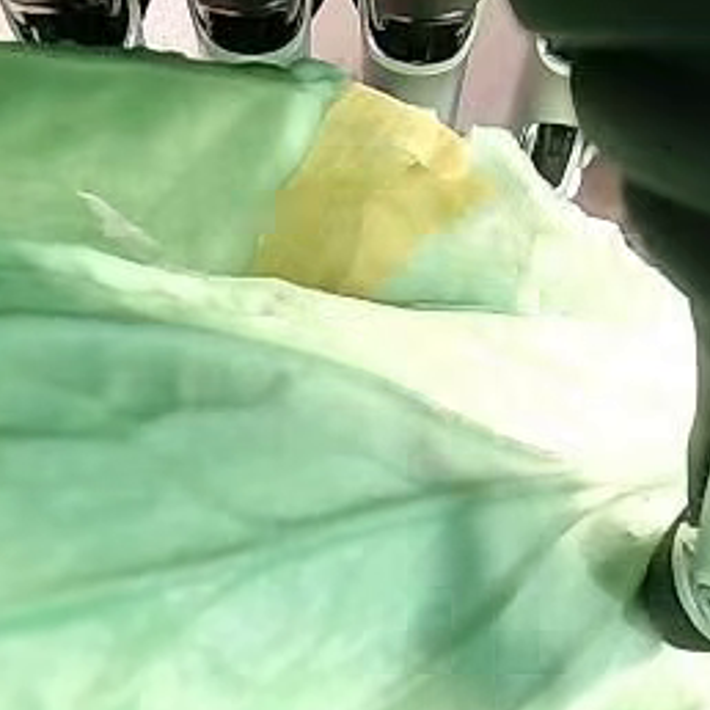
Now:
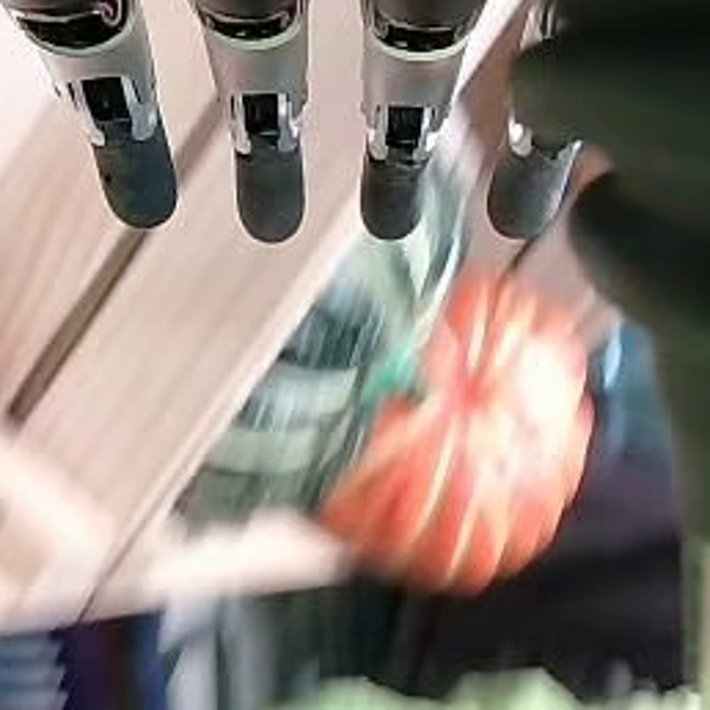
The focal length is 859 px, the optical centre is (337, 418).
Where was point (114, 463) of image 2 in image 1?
hidden
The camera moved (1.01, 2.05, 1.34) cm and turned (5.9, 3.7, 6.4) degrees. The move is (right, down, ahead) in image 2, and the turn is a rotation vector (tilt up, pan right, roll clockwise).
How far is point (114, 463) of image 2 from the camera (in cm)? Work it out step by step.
Same point in image 1: hidden, so can't triangulate
Estimated depth ≈ 33.1 cm
